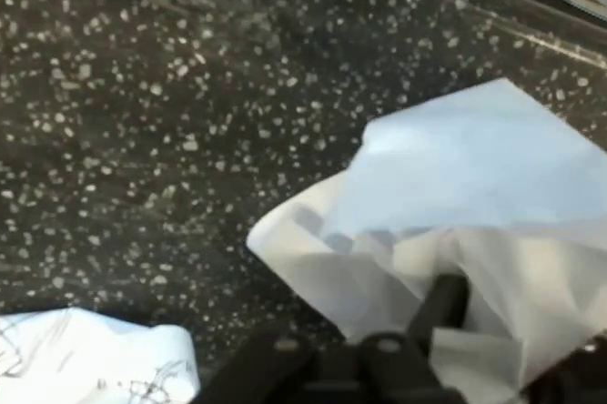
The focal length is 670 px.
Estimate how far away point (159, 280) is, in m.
0.186
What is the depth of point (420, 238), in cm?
14.9
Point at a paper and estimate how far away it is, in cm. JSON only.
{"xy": [480, 192], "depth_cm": 14.3}
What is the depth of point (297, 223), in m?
0.171
